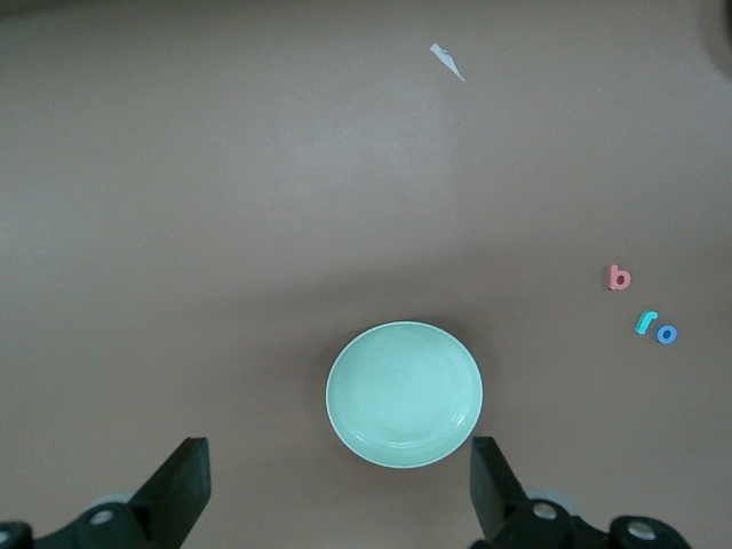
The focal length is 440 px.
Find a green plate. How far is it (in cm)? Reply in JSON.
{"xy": [405, 388], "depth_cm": 57.6}
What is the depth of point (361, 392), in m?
0.576
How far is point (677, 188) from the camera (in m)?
0.543
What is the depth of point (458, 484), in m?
0.608
